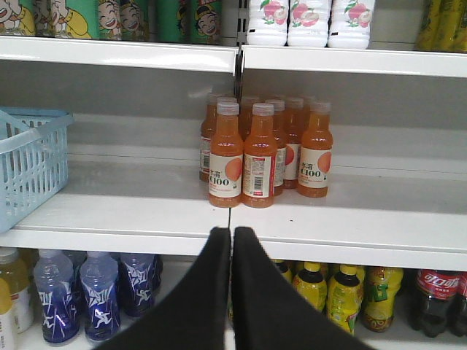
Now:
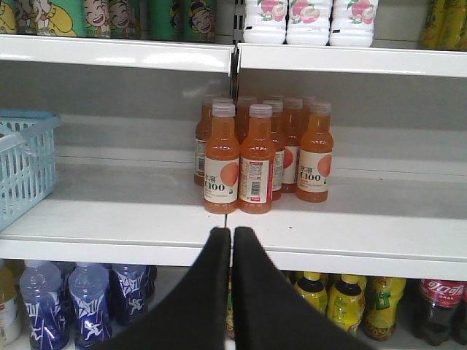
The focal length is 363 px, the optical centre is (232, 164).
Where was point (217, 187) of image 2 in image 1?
[222, 182]
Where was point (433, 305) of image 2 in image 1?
[430, 297]
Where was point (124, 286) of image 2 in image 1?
[132, 278]
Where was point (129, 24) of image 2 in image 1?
[138, 27]
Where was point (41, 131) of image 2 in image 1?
[55, 128]
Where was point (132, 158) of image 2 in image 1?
[139, 156]
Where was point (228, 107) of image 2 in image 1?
[232, 106]
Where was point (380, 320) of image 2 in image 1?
[378, 312]
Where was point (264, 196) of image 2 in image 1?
[266, 191]
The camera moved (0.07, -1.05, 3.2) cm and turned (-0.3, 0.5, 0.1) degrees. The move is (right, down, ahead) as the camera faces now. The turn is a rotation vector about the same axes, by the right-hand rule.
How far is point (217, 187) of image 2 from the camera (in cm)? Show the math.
Match in image 1: (222, 182)
Lens distortion: small
Without the rotation = (222, 182) rotated by (0.3, -0.5, -0.1) degrees = (219, 180)
Shift in y = 180 - 187 = -7 px, too small to triangulate
Estimated depth ≈ 64.6 cm
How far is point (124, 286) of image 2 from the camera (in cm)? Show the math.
Match in image 1: (132, 278)
Lens distortion: small
Without the rotation = (132, 278) rotated by (0.3, -0.5, -0.1) degrees = (129, 276)
Shift in y = 276 - 286 = -10 px
Pixels from centre = 276 - 164 = 112 px
Depth = (focal length × move down - pixels from centre × move ahead) / shift = (363 × (-1.05) - 112 × 3.2) / (-10) = (-381.15 - 358.4) / (-10) = -739.55 / (-10) = 74.0 cm
